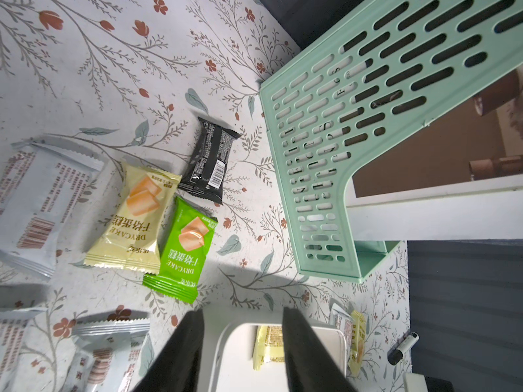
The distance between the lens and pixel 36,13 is one hundred fifty-eight millimetres.
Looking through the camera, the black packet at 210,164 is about two hundred twenty-eight millimetres away.
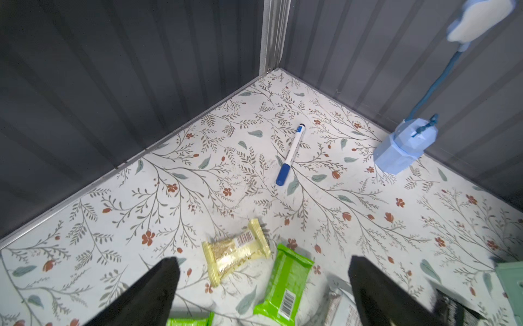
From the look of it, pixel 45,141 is two hundred sixty millimetres from the camera.
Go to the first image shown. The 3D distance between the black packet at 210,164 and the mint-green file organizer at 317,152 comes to one hundred thirty-one millimetres.
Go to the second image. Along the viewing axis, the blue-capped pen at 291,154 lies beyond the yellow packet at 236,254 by one hundred one millimetres.
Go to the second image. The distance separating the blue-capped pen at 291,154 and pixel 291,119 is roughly one hundred six millimetres.
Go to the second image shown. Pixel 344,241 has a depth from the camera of two hundred eighty-six millimetres.
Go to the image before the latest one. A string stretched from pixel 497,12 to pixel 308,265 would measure two hundred sixty-eight millimetres.
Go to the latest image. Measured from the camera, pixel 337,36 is four hundred sixteen millimetres away.
